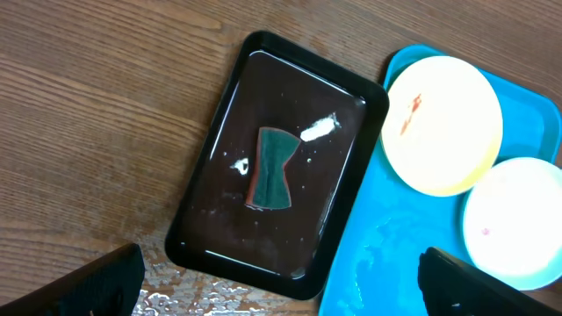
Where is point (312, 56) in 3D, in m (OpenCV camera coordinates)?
(0.035, -0.121, 0.339)

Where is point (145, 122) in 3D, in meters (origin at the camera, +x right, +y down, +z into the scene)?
(-0.156, -0.041, 0.324)

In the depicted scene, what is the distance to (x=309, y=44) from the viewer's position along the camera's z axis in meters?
0.362

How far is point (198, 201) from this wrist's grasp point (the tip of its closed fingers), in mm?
261

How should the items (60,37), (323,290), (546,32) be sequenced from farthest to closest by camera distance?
1. (546,32)
2. (323,290)
3. (60,37)

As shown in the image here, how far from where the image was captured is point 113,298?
0.265 ft

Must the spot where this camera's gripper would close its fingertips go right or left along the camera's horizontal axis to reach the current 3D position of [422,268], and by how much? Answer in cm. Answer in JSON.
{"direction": "right", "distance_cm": 4.8}

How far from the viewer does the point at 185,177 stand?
334 mm

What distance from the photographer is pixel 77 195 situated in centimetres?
31.1

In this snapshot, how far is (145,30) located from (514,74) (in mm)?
518

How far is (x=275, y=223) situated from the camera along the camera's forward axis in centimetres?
35.6

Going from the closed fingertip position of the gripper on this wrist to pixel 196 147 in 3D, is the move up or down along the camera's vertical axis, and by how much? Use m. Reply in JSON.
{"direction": "up", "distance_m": 0.046}

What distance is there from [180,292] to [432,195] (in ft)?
1.142

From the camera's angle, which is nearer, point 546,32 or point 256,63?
point 256,63

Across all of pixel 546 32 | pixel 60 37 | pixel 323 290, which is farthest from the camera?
pixel 546 32

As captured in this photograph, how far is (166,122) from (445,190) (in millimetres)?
376

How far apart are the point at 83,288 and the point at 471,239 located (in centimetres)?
48.2

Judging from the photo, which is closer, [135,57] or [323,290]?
[135,57]

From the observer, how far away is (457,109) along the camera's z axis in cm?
40.0

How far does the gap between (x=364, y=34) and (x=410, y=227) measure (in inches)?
10.64

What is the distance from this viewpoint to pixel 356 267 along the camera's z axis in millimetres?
381

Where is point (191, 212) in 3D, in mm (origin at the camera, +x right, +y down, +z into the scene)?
(-106, 64, 335)

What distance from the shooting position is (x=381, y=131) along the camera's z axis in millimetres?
367

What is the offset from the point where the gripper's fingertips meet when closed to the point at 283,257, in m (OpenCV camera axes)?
(0.002, 0.091, 0.264)

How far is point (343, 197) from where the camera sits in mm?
365

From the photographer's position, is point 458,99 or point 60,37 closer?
point 60,37

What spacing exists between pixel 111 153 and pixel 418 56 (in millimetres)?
403
